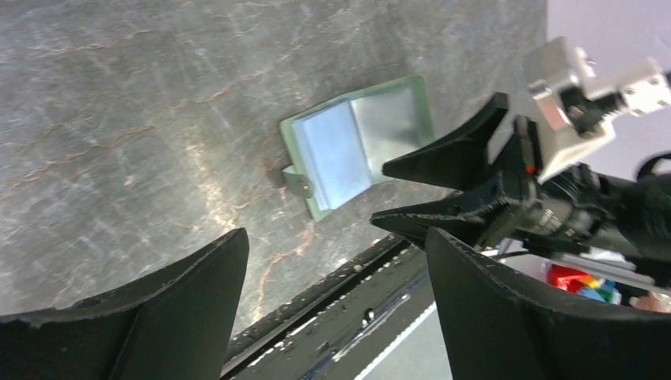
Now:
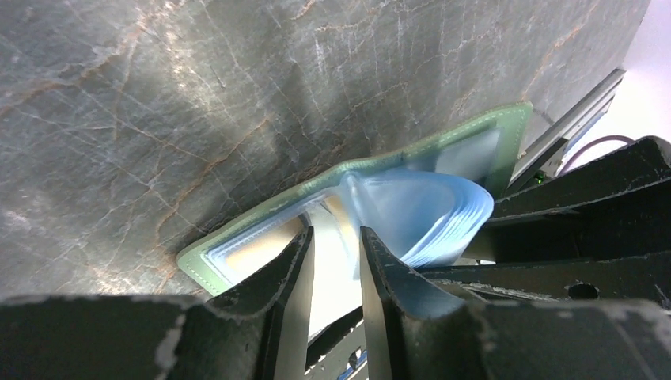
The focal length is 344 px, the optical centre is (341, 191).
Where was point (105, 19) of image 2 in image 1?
[261, 62]
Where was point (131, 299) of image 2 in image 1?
on the gripper
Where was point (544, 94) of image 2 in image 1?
hidden
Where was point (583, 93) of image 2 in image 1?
hidden
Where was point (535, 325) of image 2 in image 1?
on the gripper
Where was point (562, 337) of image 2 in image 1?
on the gripper
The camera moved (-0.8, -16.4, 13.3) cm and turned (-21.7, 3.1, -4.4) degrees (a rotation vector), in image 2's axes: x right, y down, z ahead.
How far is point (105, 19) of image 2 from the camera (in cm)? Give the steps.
In image 1: (261, 62)
Lens distortion: small
Corrected for the turn = (261, 62) rotated by (21.7, -3.1, 4.4) degrees = (235, -135)
Disparity in y = -135 - 19 = -154 px
Pixels from centre = -135 - 191 = -326 px
Depth = (focal length * move down - pixels from centre * move ahead) / disparity = (344 * (-16.4) - (-326) * 13.3) / (-154) = (-5641.6 - (-4335.8)) / (-154) = -1305.8 / (-154) = 8.5 cm
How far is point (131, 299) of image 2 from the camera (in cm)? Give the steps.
In image 1: it moves with the camera, so can't triangulate
Depth ≈ 3.4 cm
